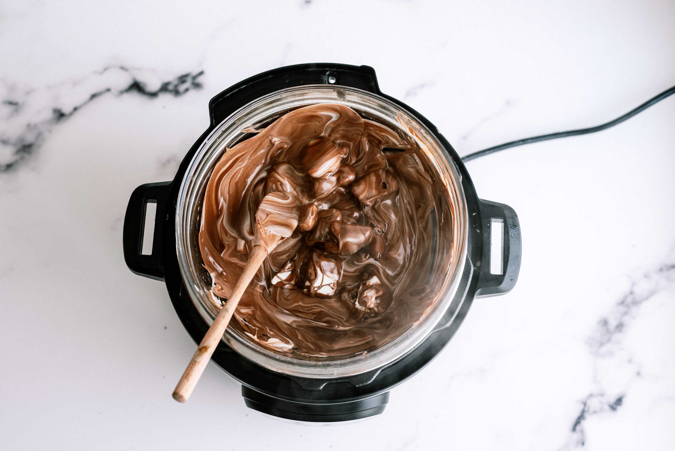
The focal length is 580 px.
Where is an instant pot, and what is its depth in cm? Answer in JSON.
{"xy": [322, 374], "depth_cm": 46.9}
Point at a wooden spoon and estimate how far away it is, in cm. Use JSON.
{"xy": [225, 312], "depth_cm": 43.4}
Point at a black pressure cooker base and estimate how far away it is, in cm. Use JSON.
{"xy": [295, 387], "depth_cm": 49.0}
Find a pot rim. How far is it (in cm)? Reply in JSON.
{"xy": [235, 135], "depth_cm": 50.7}
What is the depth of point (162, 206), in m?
0.509
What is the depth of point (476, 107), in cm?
62.9
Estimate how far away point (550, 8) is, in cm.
65.0
